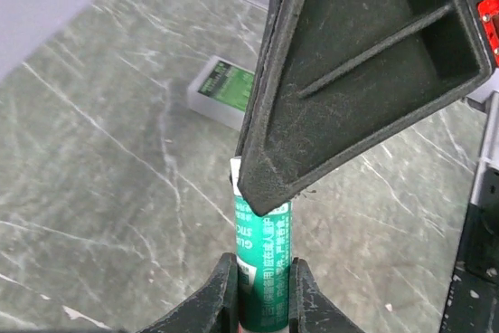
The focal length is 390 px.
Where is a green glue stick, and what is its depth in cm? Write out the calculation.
Position in the image: (263, 233)
Opposite edges: (238, 264), (290, 261)
Size in pixels = sqrt((290 - 238)^2 + (264 - 261)^2) = 52 px
Real size ≈ 1.7 cm
Depth = focal length * real size / size in pixels = 390 * 1.7 / 52 = 12.8 cm
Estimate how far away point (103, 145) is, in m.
0.54
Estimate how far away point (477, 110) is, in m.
0.72
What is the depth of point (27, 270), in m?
0.46
